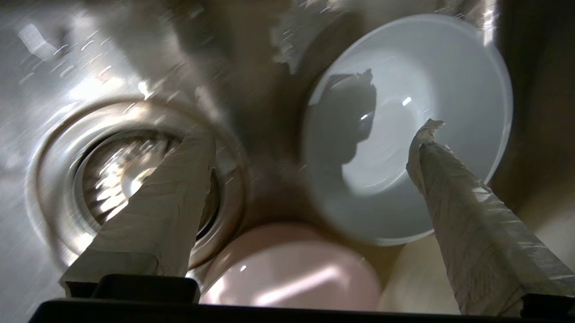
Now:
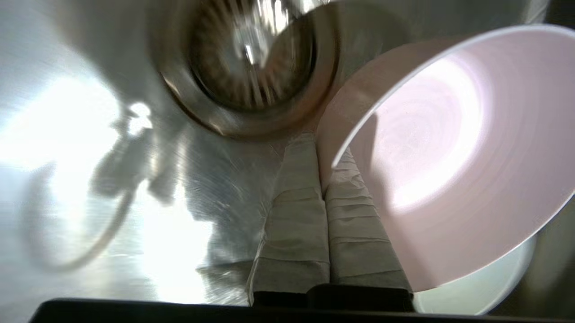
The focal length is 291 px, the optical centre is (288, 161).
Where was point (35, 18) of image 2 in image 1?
out of view
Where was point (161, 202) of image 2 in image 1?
out of view
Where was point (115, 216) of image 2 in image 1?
out of view
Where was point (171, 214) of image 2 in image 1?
out of view
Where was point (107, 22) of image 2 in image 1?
out of view
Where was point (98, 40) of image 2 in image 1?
out of view
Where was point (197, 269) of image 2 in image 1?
out of view
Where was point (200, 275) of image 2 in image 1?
out of view
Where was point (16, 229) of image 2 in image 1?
out of view
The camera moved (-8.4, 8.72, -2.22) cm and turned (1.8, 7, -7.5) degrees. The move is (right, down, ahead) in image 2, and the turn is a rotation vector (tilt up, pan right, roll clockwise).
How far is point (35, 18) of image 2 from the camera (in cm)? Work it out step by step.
Match in image 1: out of view, so can't triangulate
Depth ≈ 14.2 cm
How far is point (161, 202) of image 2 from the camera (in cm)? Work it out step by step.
Match in image 1: out of view, so can't triangulate
Depth ≈ 19.2 cm
